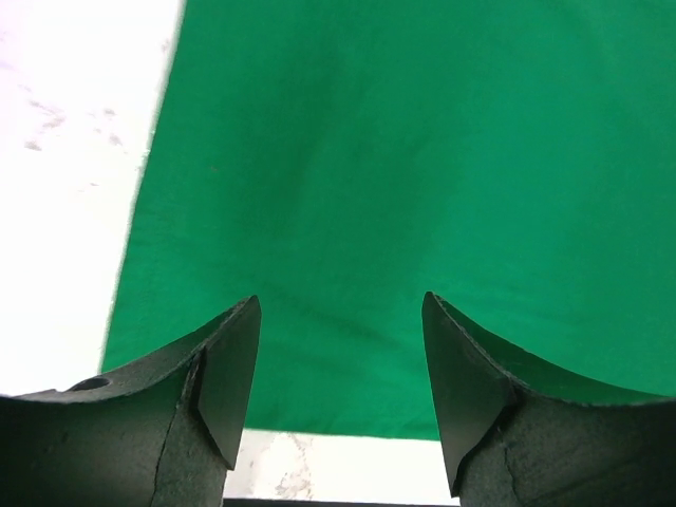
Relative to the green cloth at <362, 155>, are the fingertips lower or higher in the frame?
The fingertips are lower in the frame.

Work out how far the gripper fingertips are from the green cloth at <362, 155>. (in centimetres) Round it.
11 cm away.

